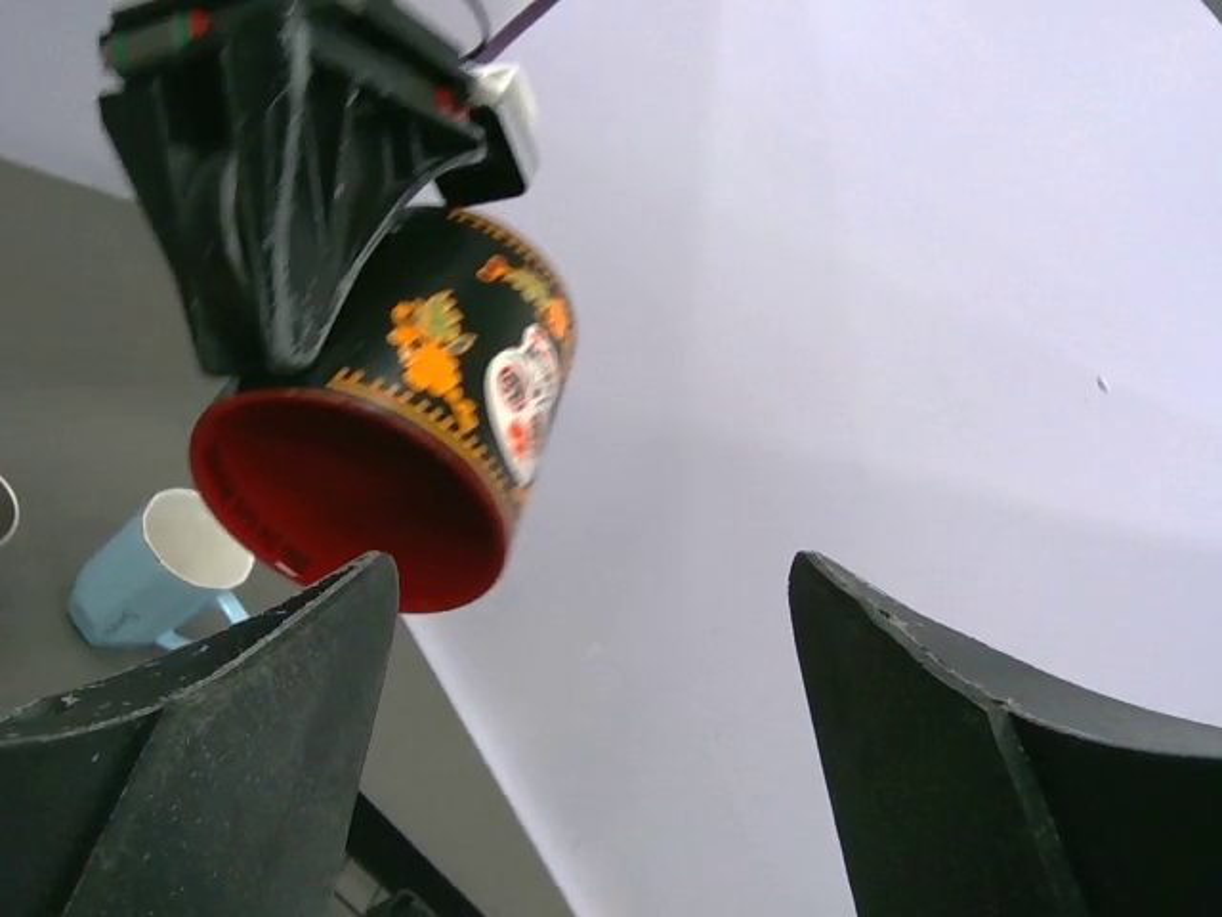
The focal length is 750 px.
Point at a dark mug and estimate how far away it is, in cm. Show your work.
Position in the image: (371, 449)
Edges: (276, 568), (561, 289)
Apparent span = √((561 - 276)² + (568 - 289)²) = 399 px
Real span ≈ 13.9 cm
Depth = focal length · real span / apparent span = 750 · 13.9 / 399 = 26.1 cm
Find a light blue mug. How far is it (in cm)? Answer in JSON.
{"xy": [172, 564], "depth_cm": 48.8}
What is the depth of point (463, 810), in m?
0.73
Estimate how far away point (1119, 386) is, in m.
0.64
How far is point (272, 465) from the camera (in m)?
0.25
